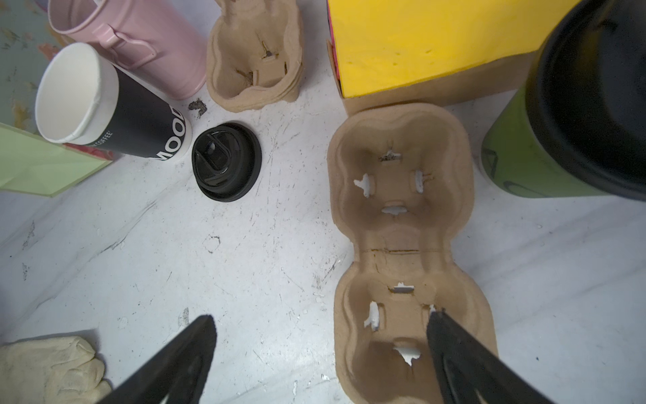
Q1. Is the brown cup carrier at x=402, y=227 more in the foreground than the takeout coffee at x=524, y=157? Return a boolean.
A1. False

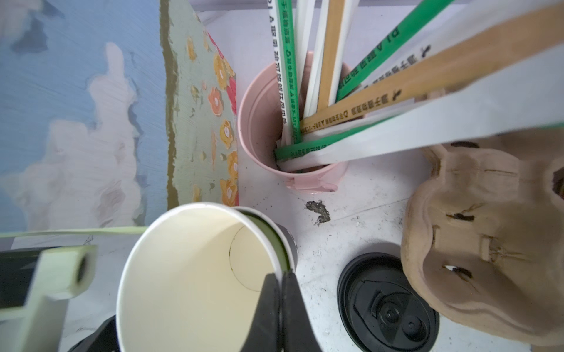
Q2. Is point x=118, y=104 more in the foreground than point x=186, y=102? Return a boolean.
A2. True

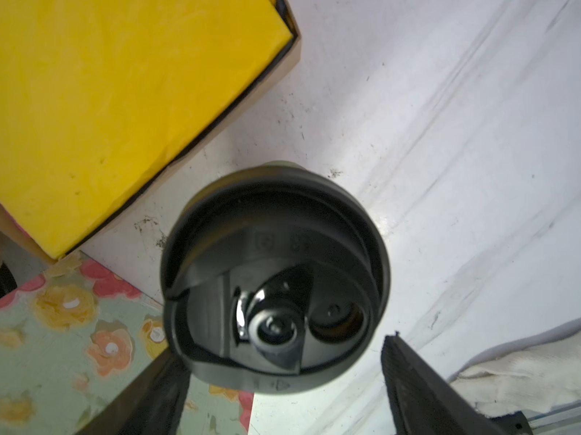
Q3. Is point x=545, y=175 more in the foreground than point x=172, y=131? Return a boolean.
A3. False

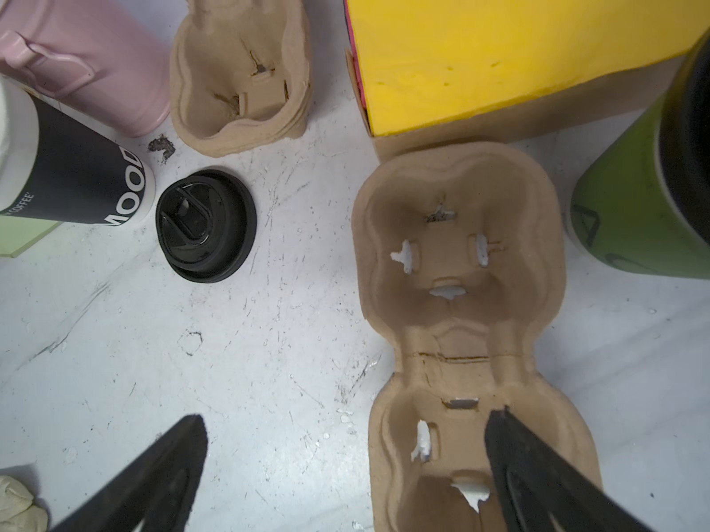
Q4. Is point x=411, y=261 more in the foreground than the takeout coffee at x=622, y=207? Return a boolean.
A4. False

